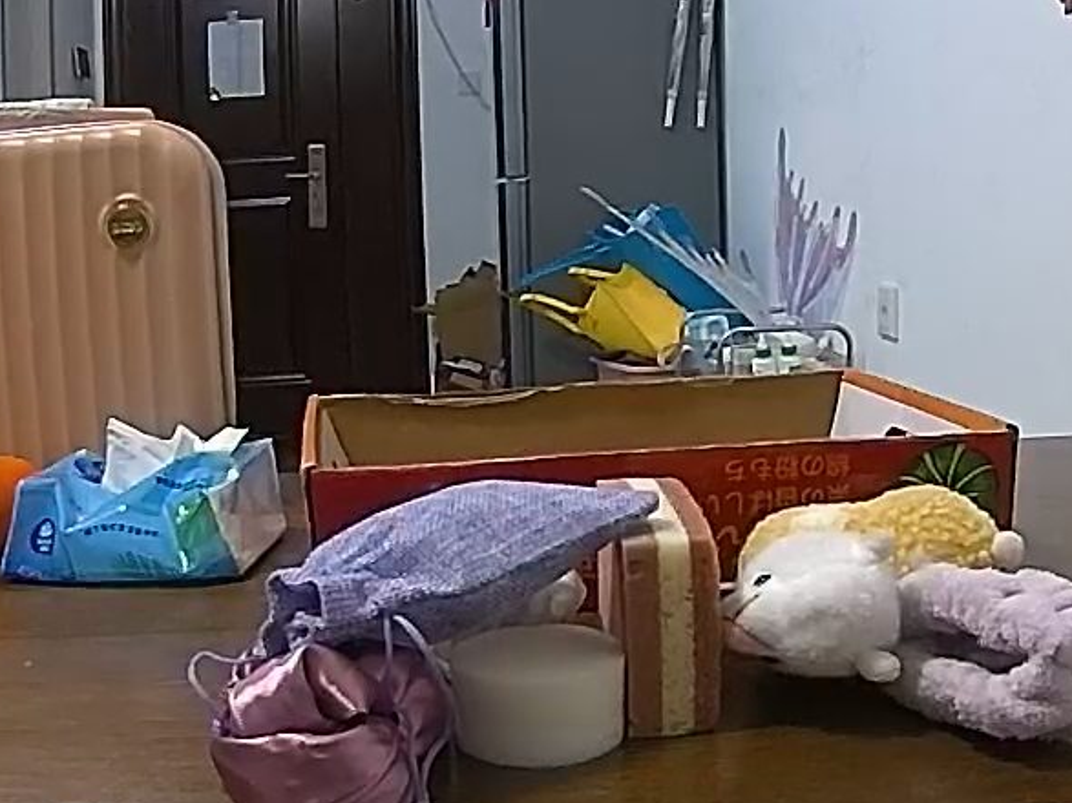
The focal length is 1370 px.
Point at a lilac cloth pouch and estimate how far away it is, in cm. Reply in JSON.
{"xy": [451, 563], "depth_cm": 41.5}
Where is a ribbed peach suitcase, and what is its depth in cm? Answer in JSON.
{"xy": [35, 274], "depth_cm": 76.1}
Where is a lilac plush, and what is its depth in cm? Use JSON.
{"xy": [1029, 654], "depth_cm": 42.4}
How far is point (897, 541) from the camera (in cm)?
50.7
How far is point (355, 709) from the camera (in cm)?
38.2
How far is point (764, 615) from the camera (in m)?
0.455
